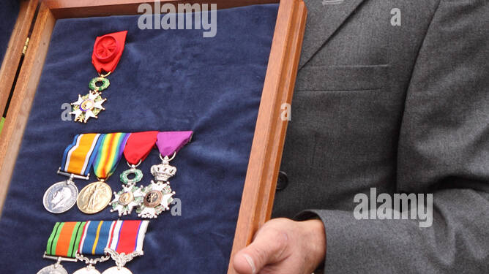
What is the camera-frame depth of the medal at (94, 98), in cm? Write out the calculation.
Edges: (114, 32), (81, 123)
Physical size across the view: about 20.9 cm
Size in pixels = sqrt((114 - 81)^2 + (123 - 32)^2) = 97 px
Focal length: about 1120 px
Distance = focal length * physical size / size in pixels = 1120 * 20.9 / 97 = 241.3 cm
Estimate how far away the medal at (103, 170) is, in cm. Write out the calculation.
Edges: (118, 132), (89, 213)
Physical size across the view: about 17.3 cm
Size in pixels = sqrt((118 - 89)^2 + (213 - 132)^2) = 86 px
Distance = focal length * physical size / size in pixels = 1120 * 17.3 / 86 = 225.3 cm
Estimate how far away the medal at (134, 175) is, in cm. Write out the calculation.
Edges: (143, 132), (120, 215)
Physical size across the view: about 17.2 cm
Size in pixels = sqrt((143 - 120)^2 + (215 - 132)^2) = 86 px
Distance = focal length * physical size / size in pixels = 1120 * 17.2 / 86 = 224.0 cm
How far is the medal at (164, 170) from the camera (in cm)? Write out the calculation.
Edges: (176, 131), (150, 218)
Physical size across the view: about 17.8 cm
Size in pixels = sqrt((176 - 150)^2 + (218 - 131)^2) = 91 px
Distance = focal length * physical size / size in pixels = 1120 * 17.8 / 91 = 219.1 cm
